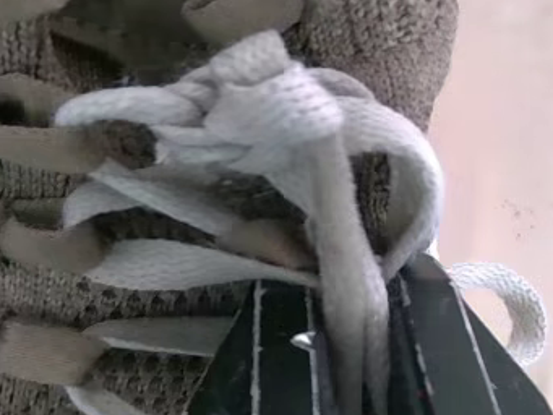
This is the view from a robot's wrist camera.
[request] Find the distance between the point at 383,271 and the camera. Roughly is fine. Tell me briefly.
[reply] Roughly 3 inches.
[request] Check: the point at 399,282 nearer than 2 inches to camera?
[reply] no
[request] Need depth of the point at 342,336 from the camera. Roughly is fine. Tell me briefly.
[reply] Roughly 3 inches from the viewpoint.
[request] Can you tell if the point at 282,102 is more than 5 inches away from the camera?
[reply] no
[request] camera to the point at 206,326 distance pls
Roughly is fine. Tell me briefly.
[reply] The point at 206,326 sits about 4 inches away.
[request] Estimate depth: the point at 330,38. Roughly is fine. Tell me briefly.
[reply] That's 3 inches.
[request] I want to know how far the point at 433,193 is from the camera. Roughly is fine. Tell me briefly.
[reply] About 3 inches from the camera.
